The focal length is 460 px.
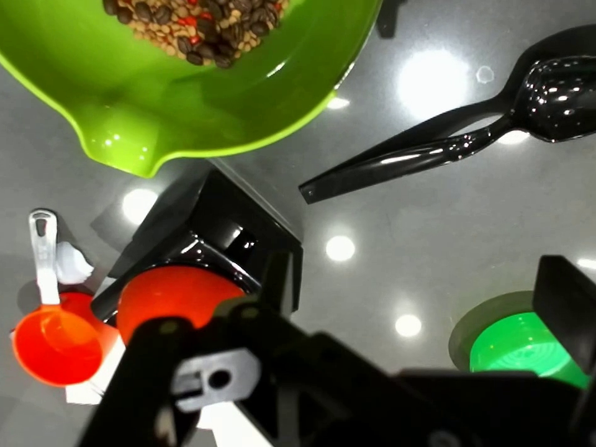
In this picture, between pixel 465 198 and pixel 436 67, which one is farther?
pixel 465 198

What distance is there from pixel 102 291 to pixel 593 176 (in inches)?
14.16

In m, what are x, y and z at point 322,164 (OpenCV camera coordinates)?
(0.018, -0.042, 0.323)

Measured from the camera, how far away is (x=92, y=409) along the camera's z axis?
51.2 cm

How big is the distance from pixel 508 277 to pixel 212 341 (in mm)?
322

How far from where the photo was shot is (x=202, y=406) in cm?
11.4

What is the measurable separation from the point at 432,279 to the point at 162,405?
1.047ft

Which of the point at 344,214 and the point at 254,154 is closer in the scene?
the point at 254,154

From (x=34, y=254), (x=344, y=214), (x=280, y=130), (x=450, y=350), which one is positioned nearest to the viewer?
(x=280, y=130)

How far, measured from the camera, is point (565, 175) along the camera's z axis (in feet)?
1.030

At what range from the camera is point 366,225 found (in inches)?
13.72

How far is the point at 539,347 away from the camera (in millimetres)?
362

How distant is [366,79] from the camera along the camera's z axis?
28.9 centimetres

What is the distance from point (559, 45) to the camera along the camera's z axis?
0.268 metres

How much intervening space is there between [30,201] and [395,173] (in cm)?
27.3

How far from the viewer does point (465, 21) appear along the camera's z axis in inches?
10.45

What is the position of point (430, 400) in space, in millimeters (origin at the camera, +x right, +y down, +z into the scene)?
(24, 32, 79)
